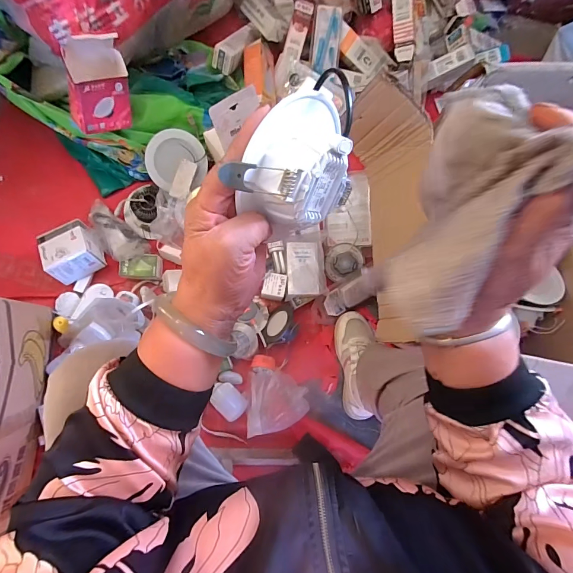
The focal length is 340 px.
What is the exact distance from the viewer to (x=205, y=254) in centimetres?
22.5

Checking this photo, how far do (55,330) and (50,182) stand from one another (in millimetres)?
391

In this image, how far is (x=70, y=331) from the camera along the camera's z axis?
0.69m

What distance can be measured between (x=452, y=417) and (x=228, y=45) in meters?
0.90

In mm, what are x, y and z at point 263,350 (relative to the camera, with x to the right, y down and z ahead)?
(-54, 148, 775)

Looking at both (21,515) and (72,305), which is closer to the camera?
(21,515)

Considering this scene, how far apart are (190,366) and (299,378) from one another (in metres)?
0.57

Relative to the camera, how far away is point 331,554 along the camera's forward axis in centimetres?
21.1

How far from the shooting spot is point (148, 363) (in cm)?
24.2

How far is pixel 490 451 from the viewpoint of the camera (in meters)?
0.26

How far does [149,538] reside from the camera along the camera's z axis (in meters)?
0.20

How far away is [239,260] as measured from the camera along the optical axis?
0.23 meters

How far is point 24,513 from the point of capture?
0.756 feet

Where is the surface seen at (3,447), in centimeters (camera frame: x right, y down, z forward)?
(-49.6, 28.2, 55.9)

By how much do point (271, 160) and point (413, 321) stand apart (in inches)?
5.47

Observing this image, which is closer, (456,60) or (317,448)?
(317,448)

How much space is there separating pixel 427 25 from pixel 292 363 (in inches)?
37.03

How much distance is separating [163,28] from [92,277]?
59.4 cm

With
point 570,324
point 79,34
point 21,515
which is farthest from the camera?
point 570,324

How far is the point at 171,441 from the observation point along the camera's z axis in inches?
10.12

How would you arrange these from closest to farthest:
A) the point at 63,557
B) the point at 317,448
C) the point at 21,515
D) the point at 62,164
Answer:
the point at 63,557 < the point at 21,515 < the point at 317,448 < the point at 62,164

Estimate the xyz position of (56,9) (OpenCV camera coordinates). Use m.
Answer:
(-0.413, -0.494, 0.613)

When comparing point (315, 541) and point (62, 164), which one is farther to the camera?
point (62, 164)
